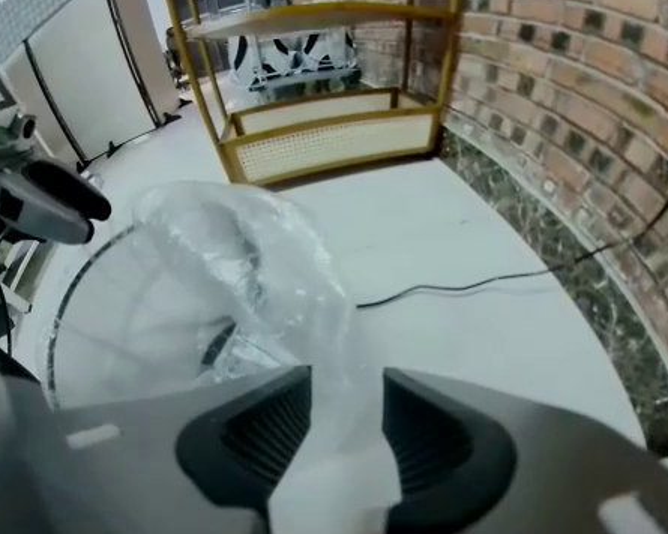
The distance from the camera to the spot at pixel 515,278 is 41 centimetres.
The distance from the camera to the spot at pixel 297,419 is 10 centimetres.
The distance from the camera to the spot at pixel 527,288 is 39 centimetres.
